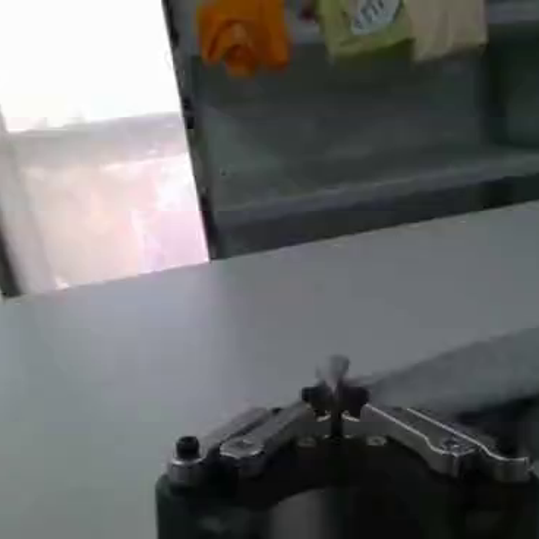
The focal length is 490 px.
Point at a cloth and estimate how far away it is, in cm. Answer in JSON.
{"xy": [240, 25], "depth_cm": 96.6}
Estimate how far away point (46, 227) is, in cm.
160.2
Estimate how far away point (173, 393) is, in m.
0.325
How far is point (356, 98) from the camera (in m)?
1.447
